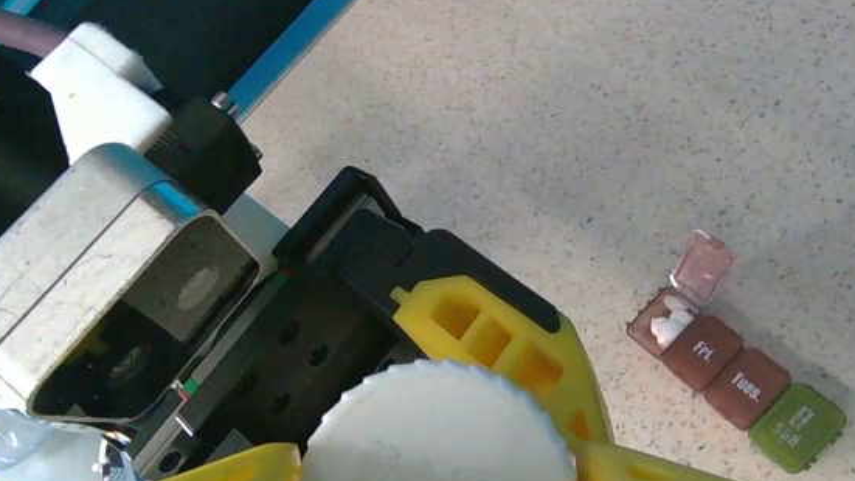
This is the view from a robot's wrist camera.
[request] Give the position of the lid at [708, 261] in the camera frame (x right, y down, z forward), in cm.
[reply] [15.6, 0.7, 33.8]
